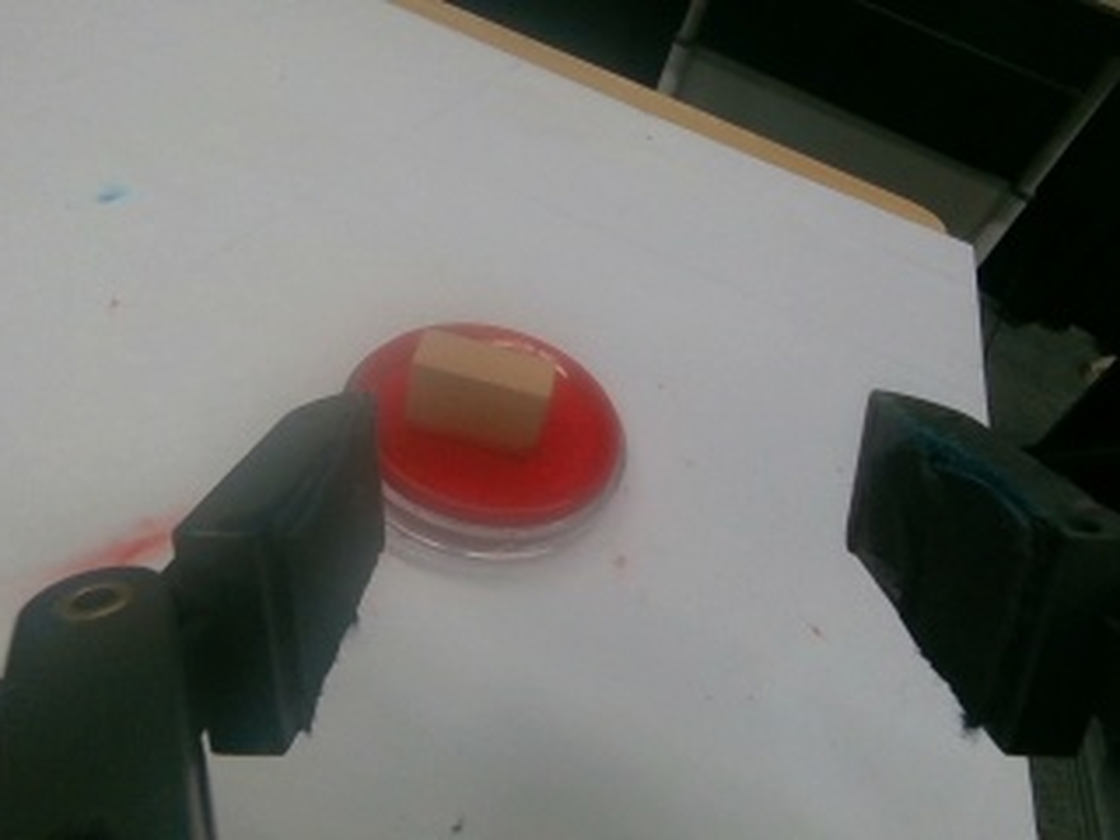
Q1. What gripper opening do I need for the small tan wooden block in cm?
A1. Roughly 2.4 centimeters.

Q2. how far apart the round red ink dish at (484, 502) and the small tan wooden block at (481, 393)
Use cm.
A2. Roughly 2.7 centimeters in a straight line.

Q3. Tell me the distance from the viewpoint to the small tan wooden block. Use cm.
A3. About 18.9 centimeters from the camera.

